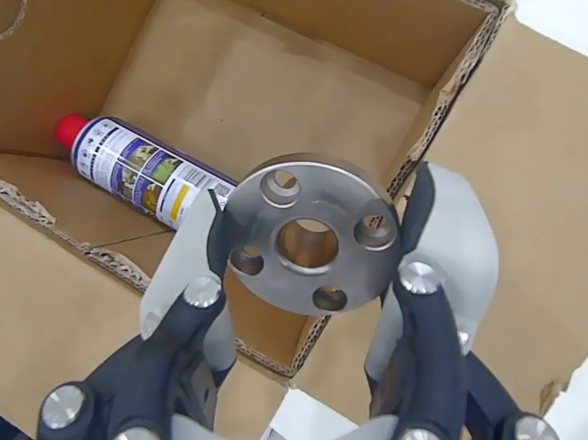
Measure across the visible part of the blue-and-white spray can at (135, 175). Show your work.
Real size ≈ 5.9 cm
Edges: (123, 200), (154, 140)
Size in pixels = √((154 − 123)² + (200 − 140)²) = 68 px
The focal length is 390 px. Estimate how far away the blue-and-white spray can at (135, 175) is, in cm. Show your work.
Distance = focal length × real size ÷ size in pixels = 390 × 5.9 ÷ 68 = 33.8 cm
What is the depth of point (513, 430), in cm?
6.4
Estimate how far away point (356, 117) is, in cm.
35.3
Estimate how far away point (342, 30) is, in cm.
31.5
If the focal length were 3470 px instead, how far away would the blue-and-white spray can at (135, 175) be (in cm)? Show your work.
Distance = focal length × real size ÷ size in pixels = 3470 × 5.9 ÷ 68 = 301.1 cm
